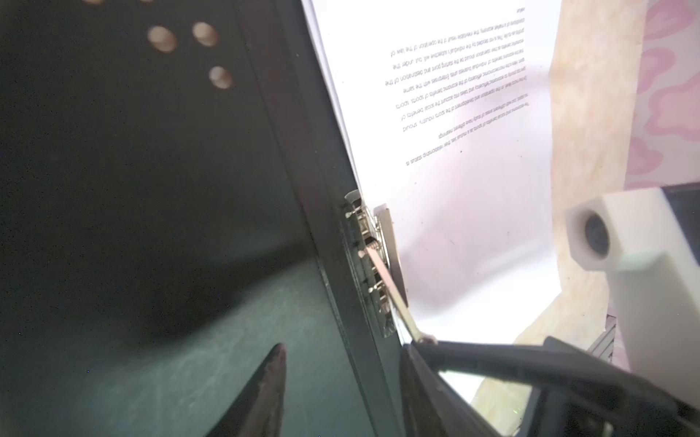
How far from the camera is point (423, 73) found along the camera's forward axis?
0.151 metres

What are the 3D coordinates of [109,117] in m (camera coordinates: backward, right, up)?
(-0.087, -0.082, 0.033)

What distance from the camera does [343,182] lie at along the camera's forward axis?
5.31 inches

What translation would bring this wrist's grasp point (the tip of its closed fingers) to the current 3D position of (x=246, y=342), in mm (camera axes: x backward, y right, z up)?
(-25, -46, -6)

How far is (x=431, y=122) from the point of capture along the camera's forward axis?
0.525 ft

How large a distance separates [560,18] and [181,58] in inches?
12.83

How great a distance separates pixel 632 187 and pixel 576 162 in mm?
254

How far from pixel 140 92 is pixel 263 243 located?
0.071 metres

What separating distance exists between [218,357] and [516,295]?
278mm

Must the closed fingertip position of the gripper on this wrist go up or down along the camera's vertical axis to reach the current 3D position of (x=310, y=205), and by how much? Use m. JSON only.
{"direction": "up", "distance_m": 0.057}

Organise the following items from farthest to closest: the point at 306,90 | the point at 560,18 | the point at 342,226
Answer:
the point at 560,18
the point at 342,226
the point at 306,90

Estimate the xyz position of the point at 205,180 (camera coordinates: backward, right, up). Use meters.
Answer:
(-0.103, -0.057, 0.015)

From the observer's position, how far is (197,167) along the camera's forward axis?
0.332 feet

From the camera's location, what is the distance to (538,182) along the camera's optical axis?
0.246 meters

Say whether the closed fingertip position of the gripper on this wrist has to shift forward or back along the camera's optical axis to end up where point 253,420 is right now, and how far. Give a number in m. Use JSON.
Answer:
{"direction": "back", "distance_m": 0.032}

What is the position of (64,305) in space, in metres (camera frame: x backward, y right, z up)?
(-0.087, -0.099, -0.029)

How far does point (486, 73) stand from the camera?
0.182 metres

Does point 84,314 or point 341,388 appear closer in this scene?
point 84,314

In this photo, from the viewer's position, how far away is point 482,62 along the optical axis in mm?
178

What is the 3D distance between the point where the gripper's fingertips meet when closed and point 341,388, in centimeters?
7.7

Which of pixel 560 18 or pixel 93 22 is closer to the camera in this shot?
pixel 93 22

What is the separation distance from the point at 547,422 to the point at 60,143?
0.211 meters

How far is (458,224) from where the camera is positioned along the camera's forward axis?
189mm

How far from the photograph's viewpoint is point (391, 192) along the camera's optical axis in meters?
0.152

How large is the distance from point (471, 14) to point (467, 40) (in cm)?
1.6

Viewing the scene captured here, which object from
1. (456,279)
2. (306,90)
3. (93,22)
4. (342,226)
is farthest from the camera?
(456,279)
